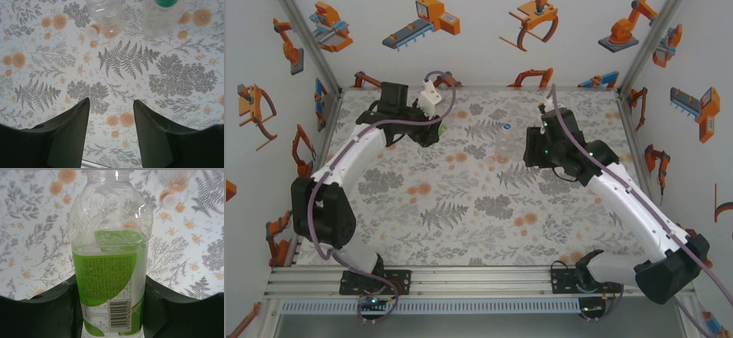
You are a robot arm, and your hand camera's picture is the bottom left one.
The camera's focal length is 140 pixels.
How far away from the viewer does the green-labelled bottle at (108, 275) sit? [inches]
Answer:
Around 3.3in.
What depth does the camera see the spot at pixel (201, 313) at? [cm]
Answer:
Around 4.4cm.
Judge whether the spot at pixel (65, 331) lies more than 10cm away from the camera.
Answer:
No.
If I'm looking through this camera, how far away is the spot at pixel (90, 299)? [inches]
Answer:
Around 3.7in.
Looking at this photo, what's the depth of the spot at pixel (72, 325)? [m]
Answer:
Around 0.089m.
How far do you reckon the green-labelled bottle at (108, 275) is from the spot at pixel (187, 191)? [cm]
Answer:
Around 31.6cm.
